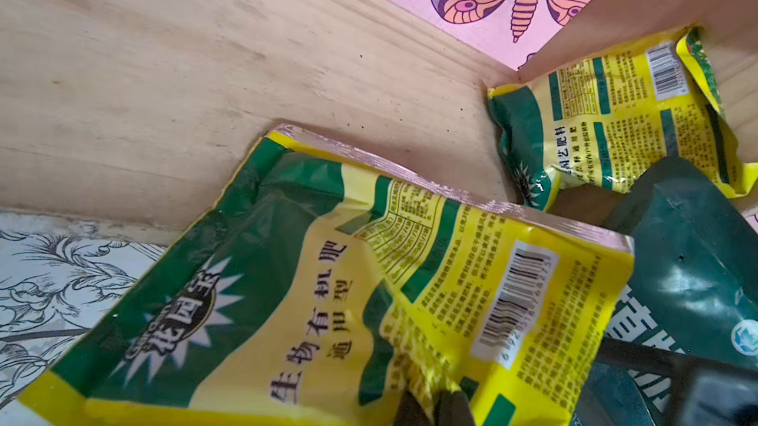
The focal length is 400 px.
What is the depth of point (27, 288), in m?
0.263
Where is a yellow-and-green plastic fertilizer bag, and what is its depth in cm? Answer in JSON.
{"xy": [350, 284], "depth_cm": 10.9}
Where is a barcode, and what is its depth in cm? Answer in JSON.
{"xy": [515, 308], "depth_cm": 11.5}
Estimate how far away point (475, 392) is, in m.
0.102
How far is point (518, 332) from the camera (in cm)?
11.1
